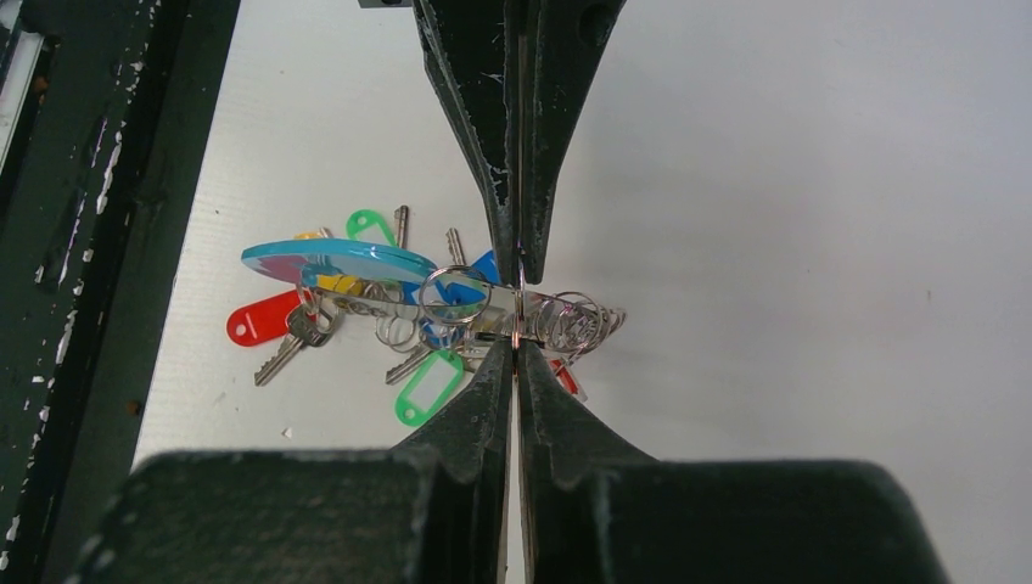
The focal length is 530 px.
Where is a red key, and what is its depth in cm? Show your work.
Position in the image: (256, 325)
Edge pixels: (228, 333), (290, 312)
Span in pixels = sqrt((290 - 228)**2 + (333 - 312)**2) = 65 px
Physical span ~ 3.4 cm
Depth = focal length * physical span / span in pixels = 530 * 3.4 / 65 = 27.7 cm
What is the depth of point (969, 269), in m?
0.429
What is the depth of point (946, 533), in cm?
37.4
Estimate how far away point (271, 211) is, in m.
0.301
